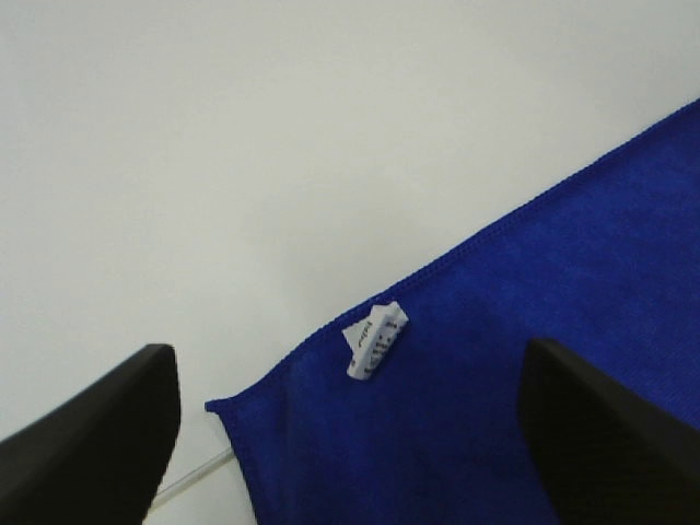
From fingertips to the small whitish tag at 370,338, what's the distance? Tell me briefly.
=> 9.7 cm from the fingertips.
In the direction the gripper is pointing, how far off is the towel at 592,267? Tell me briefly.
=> Something like 9.4 cm.
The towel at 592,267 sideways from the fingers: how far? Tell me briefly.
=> 9.8 cm right, more or less.
